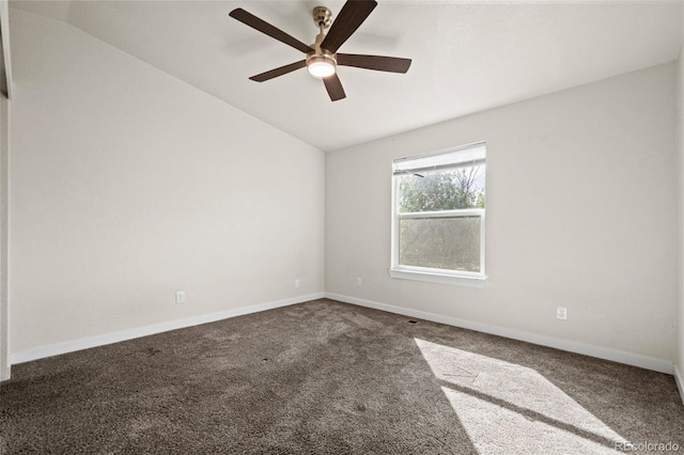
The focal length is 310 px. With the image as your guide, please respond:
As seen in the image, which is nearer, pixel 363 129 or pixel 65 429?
pixel 65 429

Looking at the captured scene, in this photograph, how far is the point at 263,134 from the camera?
4.28 m

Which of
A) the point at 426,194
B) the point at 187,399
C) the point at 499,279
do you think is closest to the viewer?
the point at 187,399

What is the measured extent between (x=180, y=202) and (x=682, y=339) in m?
4.41

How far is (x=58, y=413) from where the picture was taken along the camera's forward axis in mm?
1820

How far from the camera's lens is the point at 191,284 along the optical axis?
361 cm

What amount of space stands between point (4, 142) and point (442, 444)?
351 cm

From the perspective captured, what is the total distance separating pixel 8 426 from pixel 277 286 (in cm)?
289

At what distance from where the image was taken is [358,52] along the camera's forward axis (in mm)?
2697

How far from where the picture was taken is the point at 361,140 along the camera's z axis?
4.43 metres

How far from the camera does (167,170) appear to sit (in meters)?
3.43

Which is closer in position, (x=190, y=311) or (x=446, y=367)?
(x=446, y=367)

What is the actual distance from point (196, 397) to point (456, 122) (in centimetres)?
353

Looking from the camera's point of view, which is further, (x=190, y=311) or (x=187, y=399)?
(x=190, y=311)

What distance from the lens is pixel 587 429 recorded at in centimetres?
168

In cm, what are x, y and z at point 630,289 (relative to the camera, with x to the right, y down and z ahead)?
(230, 50, 250)

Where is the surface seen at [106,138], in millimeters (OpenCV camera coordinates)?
(-2278, -863, 3035)

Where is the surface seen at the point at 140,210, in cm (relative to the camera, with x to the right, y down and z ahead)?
(-208, -17, 324)

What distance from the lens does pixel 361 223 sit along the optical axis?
14.9 ft

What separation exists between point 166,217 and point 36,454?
7.58 ft

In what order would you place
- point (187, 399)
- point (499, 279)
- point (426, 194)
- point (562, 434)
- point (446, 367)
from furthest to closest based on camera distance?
point (426, 194) > point (499, 279) > point (446, 367) > point (187, 399) > point (562, 434)

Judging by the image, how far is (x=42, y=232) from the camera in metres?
2.71

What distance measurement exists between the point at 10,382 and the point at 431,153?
4.26 meters
